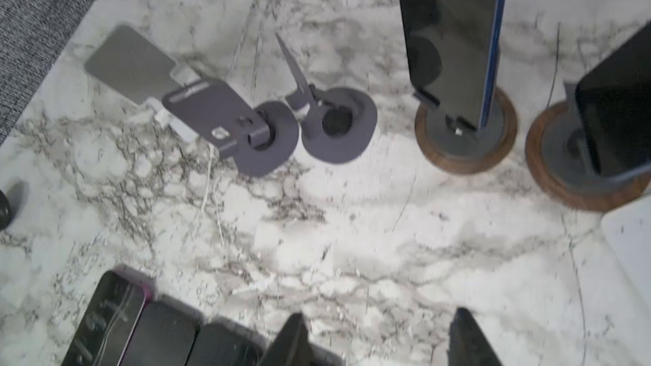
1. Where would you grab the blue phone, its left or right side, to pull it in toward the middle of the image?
left
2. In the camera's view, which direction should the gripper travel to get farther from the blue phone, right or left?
left
